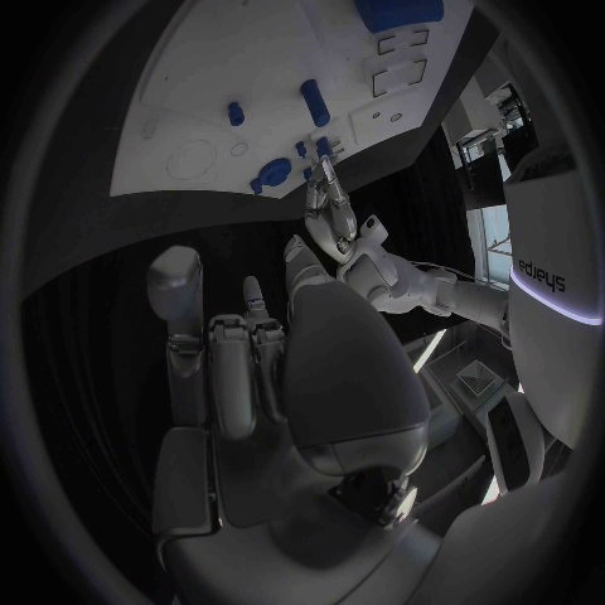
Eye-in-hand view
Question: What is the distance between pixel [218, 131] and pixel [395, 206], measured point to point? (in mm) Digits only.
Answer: 1529

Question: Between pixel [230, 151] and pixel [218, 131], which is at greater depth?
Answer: pixel [230, 151]

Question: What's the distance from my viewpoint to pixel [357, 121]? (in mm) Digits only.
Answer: 195

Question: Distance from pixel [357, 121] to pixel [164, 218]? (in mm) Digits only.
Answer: 342

